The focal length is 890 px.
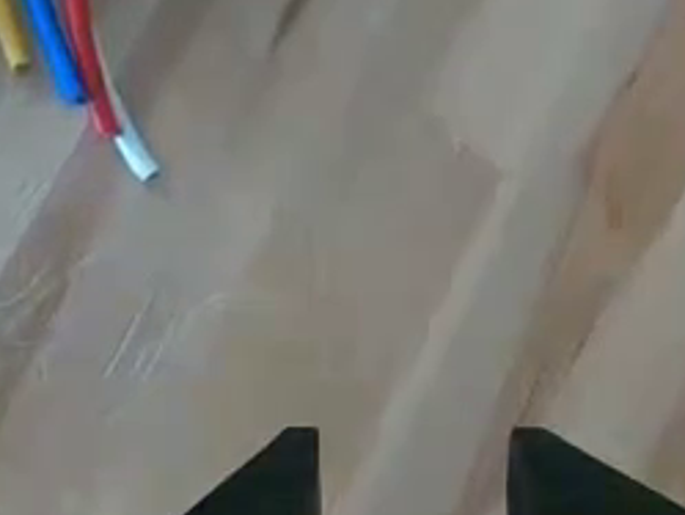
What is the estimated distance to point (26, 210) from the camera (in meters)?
0.18

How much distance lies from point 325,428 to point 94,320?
0.06 meters

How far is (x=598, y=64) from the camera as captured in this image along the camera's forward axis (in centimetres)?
22.1

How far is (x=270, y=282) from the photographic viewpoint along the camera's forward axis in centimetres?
19.4

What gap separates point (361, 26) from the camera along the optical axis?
0.664 ft

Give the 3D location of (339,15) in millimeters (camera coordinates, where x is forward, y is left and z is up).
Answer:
(201, 1, 53)

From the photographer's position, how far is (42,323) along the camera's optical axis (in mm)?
180

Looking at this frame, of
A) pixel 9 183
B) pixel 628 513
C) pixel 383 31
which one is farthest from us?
pixel 383 31

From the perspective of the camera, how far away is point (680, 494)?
0.23 metres

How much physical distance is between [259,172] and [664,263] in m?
0.10

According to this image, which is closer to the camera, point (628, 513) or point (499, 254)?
point (628, 513)

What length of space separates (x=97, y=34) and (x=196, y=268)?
0.05m

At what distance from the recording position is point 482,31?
0.21m

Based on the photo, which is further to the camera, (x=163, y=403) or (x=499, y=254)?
(x=499, y=254)

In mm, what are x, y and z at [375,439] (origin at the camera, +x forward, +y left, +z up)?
(201, -7, -41)

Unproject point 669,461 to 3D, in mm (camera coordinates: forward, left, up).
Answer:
(225, -83, -52)

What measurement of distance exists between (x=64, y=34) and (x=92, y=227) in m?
0.04

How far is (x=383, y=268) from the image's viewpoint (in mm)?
203

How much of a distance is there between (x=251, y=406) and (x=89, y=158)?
0.06m

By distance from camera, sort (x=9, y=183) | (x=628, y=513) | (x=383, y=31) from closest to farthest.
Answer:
1. (x=628, y=513)
2. (x=9, y=183)
3. (x=383, y=31)

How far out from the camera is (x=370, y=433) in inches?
7.90

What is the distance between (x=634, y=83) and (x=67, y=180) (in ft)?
0.45
